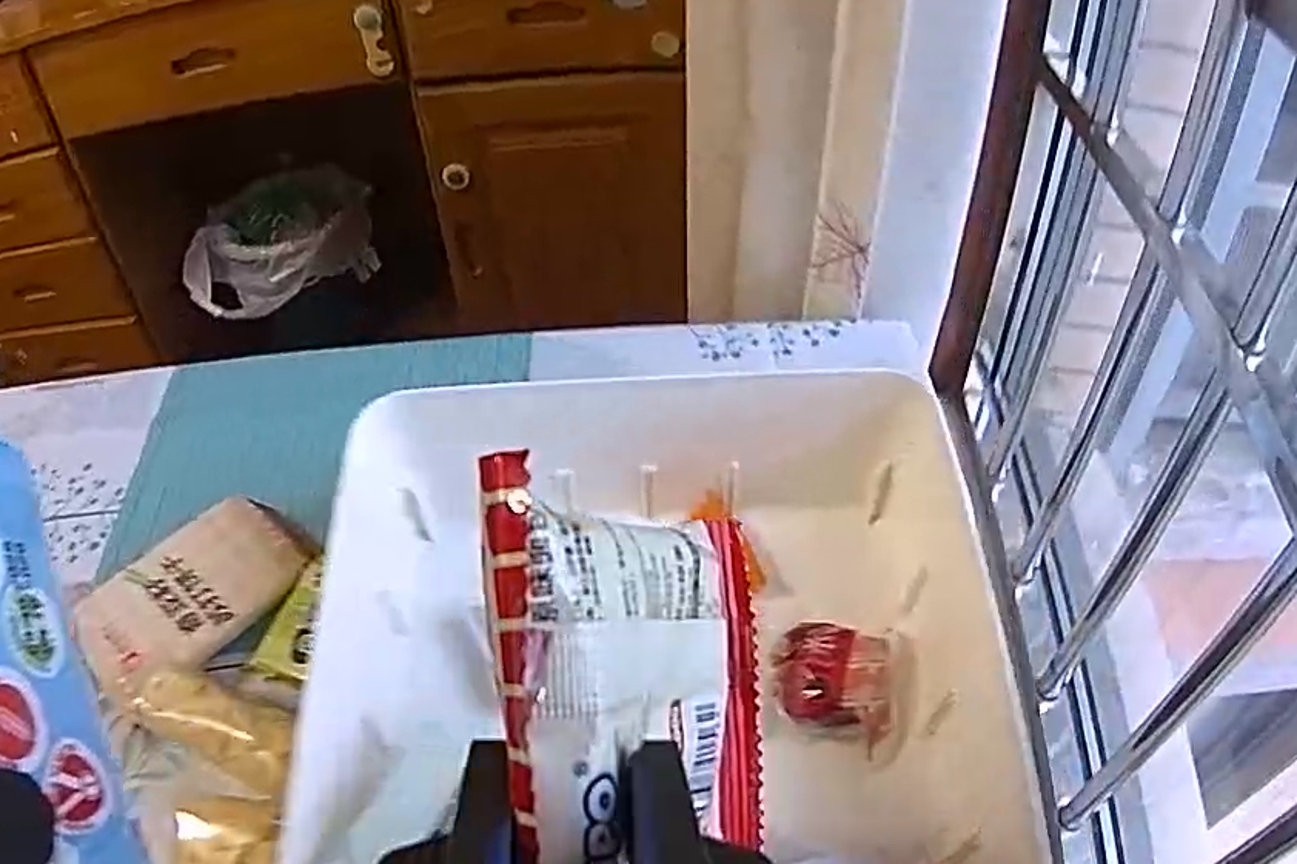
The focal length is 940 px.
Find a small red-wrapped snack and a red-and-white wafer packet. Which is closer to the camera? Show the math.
Small red-wrapped snack: at (837, 673), depth ~ 35.7 cm
Red-and-white wafer packet: at (623, 626), depth ~ 11.4 cm
Comparison: 11.4 < 35.7
Closer to the camera: red-and-white wafer packet
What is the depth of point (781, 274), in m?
0.547
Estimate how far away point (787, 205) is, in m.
0.506
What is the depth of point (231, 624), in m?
0.410
